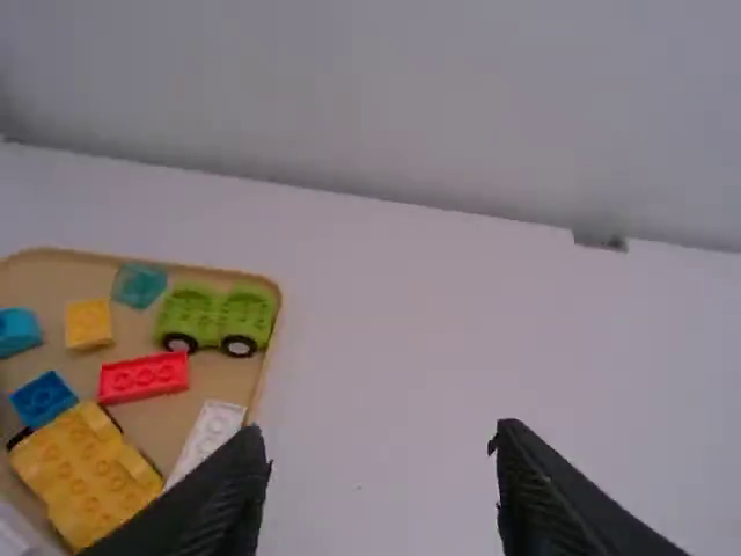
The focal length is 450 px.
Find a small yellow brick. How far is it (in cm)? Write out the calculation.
Location: (88, 324)
Endpoints: (65, 325), (111, 322)
Apparent span = √((111 - 65)² + (325 - 322)²) = 46 px
Physical span ≈ 3.5 cm
Depth = focal length · physical span / apparent span = 450 · 3.5 / 46 = 34.2 cm
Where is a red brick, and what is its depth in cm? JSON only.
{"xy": [142, 377], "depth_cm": 35.4}
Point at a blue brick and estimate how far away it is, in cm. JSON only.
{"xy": [43, 399], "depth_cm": 32.0}
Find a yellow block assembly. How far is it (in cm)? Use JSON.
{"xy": [83, 472], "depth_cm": 29.0}
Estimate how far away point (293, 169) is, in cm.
57.3
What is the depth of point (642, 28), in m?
0.427
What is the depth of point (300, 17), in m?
0.446
